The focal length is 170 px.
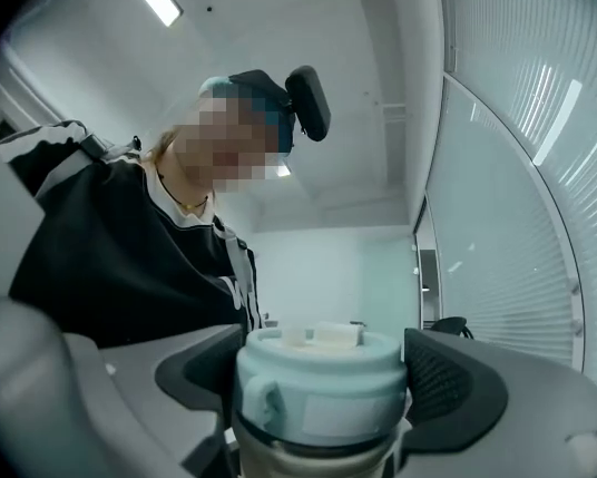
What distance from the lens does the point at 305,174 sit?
2.928 meters

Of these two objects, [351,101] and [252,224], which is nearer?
[351,101]

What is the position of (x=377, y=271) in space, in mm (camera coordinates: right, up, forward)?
(1082, -446, 2144)

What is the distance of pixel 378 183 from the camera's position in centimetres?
266.8

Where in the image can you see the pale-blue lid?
[321,371]

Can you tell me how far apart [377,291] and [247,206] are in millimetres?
2896

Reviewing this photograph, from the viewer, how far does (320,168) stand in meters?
2.765

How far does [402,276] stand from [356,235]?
922 mm

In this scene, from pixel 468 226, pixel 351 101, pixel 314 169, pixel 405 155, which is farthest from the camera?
pixel 314 169

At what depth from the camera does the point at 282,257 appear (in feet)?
9.723

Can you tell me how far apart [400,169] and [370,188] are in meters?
0.615

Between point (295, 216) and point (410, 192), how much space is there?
202.2 cm

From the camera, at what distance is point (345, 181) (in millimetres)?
2889

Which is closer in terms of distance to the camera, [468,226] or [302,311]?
[468,226]

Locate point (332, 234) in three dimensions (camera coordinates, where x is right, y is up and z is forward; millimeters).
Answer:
(552, 76, 2709)

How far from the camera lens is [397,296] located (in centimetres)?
188.7

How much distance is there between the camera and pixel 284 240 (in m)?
3.102

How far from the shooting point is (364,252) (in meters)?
2.339
